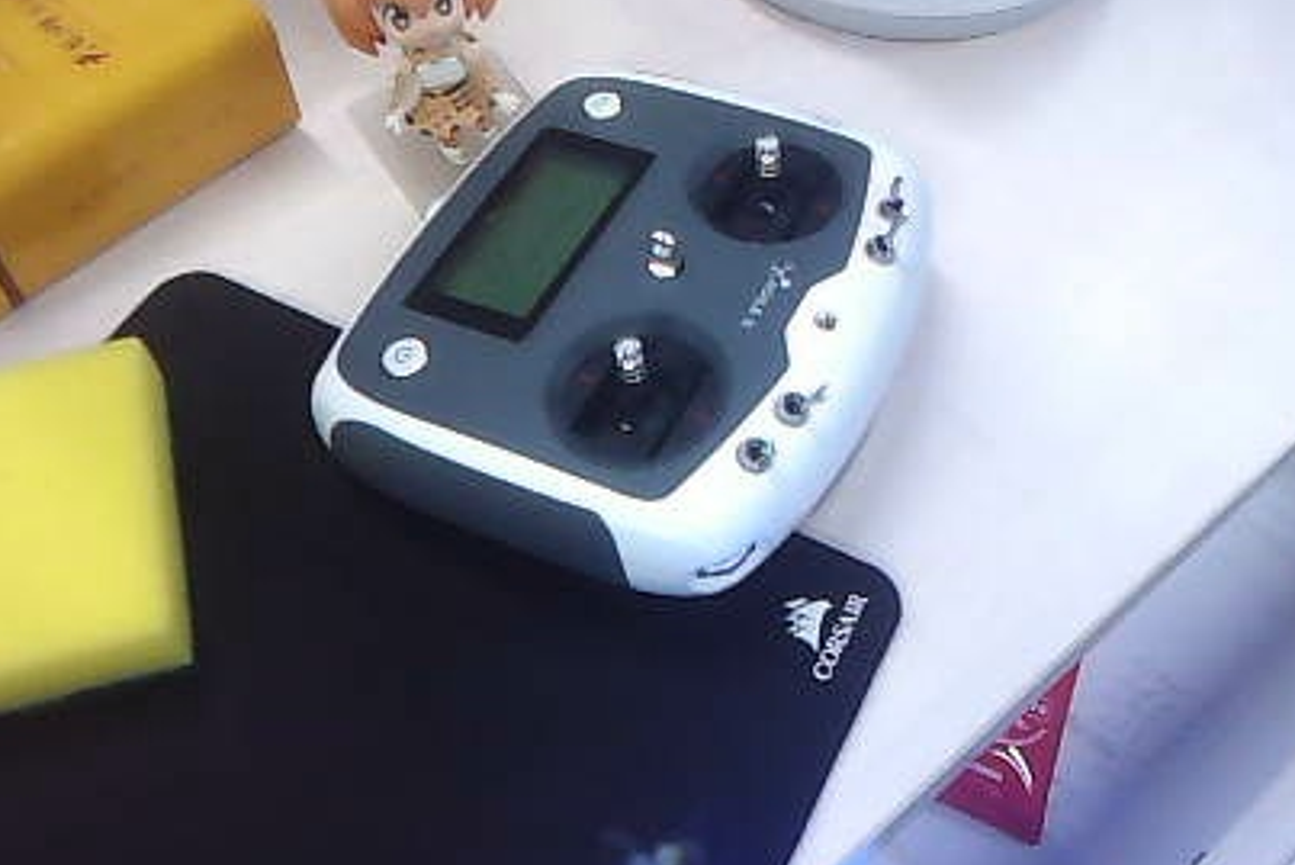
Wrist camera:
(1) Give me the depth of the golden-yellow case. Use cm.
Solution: 46.5
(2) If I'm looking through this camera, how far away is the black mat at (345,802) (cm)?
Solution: 39.5
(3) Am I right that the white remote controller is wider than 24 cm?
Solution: No
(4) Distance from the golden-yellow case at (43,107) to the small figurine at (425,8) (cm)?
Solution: 12.3
